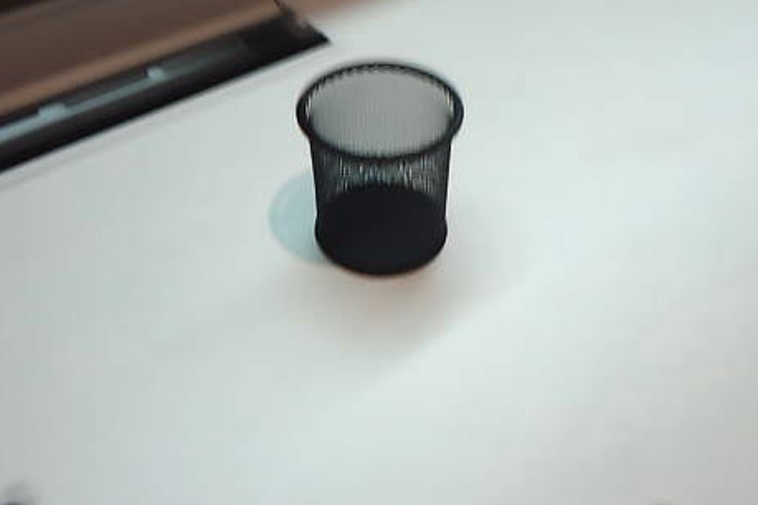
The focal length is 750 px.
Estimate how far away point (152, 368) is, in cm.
40.2
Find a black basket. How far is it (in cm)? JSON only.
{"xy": [380, 124], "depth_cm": 45.7}
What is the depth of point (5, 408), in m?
0.384
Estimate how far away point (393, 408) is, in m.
0.388
